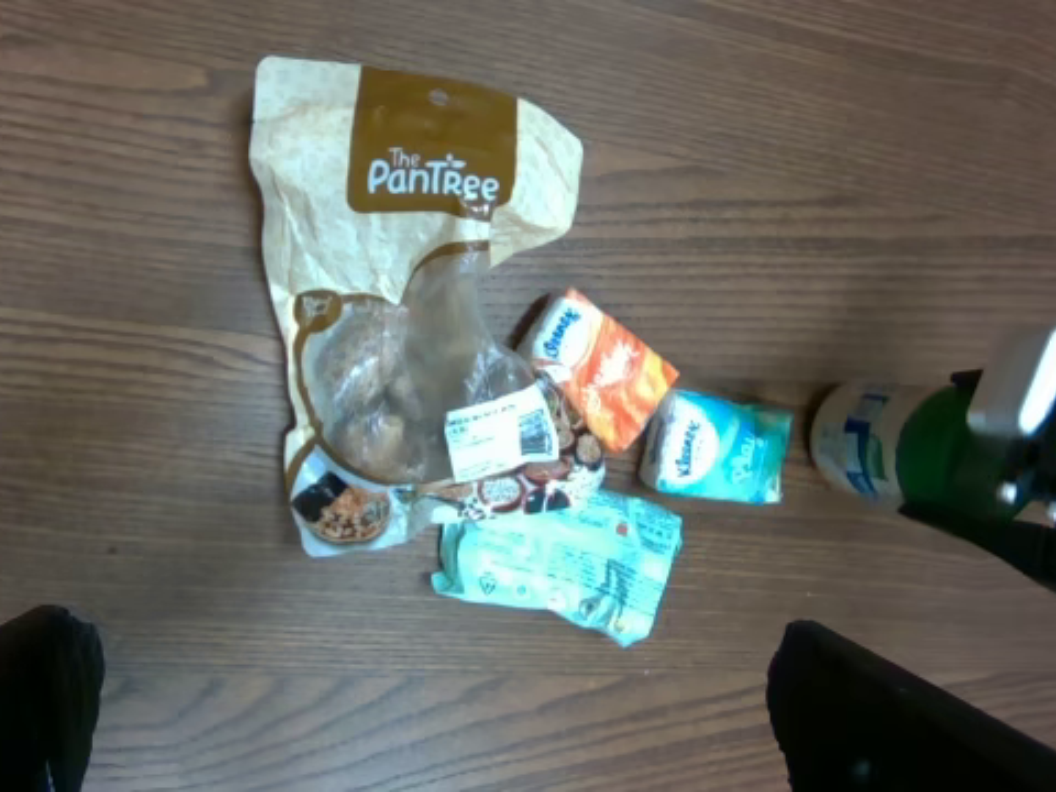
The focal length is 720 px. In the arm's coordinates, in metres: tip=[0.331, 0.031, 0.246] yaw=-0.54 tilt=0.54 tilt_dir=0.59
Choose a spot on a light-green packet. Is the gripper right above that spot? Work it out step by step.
Light-green packet: at (573, 562)
Going straight down, the gripper lands at: (294, 486)
Gap right in the image ≈ 0.133 m
Gap up in the image ≈ -0.038 m
Image right, in the arm's axes = (cos(yaw), sin(yaw)) = (cos(-0.54), sin(-0.54)) = (0.858, -0.514)
Image up, in the arm's axes = (-sin(yaw), cos(yaw)) = (0.514, 0.858)
Move = gap right × image right + gap up × image up = 0.133 × (0.858, -0.514) + (-0.038) × (0.514, 0.858) = (0.095, -0.101) m
Target = tip + move = (0.331, 0.031) + (0.095, -0.101) = (0.426, -0.070) m
Length of the move = √(0.095² + (-0.101)²) = 0.139 m
Lined up (within 0.02 m)? 0.139 ≥ 0.02, so no
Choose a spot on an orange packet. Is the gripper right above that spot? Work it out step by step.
Orange packet: at (588, 353)
Going straight down, the gripper lands at: (294, 486)
Gap right in the image ≈ 0.140 m
Gap up in the image ≈ 0.063 m
Image right, in the arm's axes = (cos(yaw), sin(yaw)) = (cos(-0.54), sin(-0.54)) = (0.858, -0.514)
Image up, in the arm's axes = (-sin(yaw), cos(yaw)) = (0.514, 0.858)
Move = gap right × image right + gap up × image up = 0.140 × (0.858, -0.514) + 0.063 × (0.514, 0.858) = (0.153, -0.018) m
Target = tip + move = (0.331, 0.031) + (0.153, -0.018) = (0.484, 0.013) m
Length of the move = √(0.153² + (-0.018)²) = 0.154 m
Lined up (within 0.02 m)? 0.154 ≥ 0.02, so no
